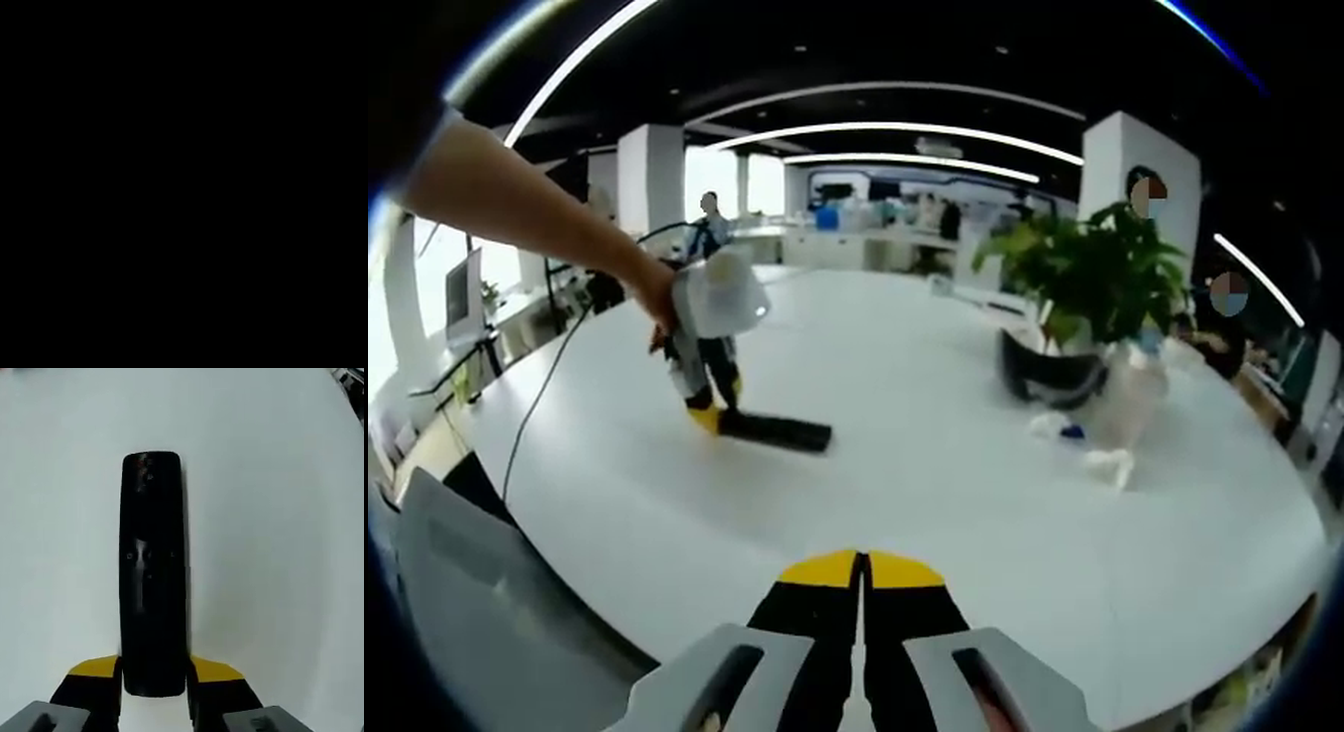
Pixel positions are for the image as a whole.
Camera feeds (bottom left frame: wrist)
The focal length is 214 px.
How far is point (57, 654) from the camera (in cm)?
12.2
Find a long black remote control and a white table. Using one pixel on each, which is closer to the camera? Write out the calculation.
Long black remote control: pixel (152, 570), depth ≈ 10.6 cm
White table: pixel (6, 554), depth ≈ 13.1 cm
Comparison: 10.6 < 13.1
Answer: long black remote control
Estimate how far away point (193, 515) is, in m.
0.130
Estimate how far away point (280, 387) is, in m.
0.145
